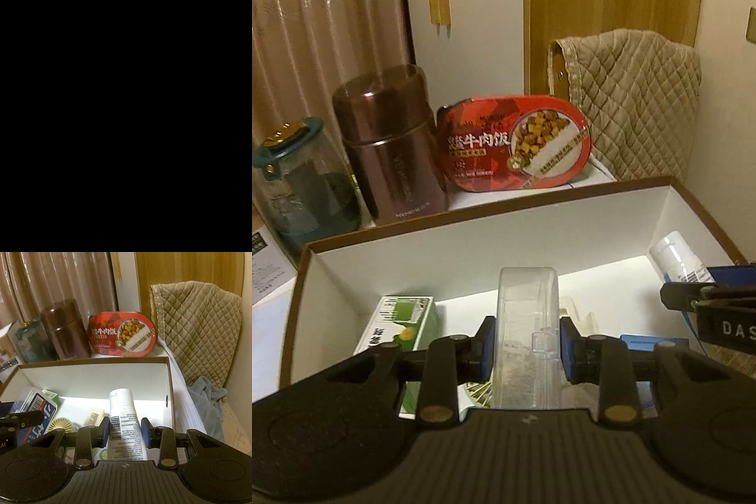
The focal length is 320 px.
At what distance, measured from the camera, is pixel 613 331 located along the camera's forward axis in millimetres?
290

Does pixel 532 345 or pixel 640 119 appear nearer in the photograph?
pixel 532 345

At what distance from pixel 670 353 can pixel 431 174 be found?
34.0cm

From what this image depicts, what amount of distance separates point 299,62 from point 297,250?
0.924 m

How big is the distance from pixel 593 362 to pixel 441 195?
1.099 ft

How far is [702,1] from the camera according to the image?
0.464m

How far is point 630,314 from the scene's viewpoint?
11.80 inches

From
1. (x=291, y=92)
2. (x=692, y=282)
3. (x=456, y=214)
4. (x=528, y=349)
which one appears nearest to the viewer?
(x=528, y=349)

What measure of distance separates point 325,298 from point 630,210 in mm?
290

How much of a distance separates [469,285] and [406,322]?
0.077m

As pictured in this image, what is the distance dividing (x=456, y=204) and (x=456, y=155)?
6.8 cm

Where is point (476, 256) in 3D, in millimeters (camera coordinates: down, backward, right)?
(3, -282, -25)

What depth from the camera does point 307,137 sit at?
0.928 ft

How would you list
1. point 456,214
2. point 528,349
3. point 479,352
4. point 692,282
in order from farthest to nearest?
point 456,214 → point 692,282 → point 528,349 → point 479,352

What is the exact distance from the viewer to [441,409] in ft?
0.210

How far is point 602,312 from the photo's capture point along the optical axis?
30.5cm

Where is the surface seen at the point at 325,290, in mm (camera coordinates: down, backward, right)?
(34, -249, -160)

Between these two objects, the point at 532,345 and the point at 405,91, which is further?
the point at 405,91

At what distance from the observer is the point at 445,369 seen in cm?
8.3

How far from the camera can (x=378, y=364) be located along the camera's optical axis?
0.082 metres

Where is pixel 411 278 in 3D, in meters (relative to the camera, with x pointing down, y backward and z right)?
(0.025, -0.288, -0.087)

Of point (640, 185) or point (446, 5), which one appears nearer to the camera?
point (640, 185)

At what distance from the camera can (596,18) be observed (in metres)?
0.421
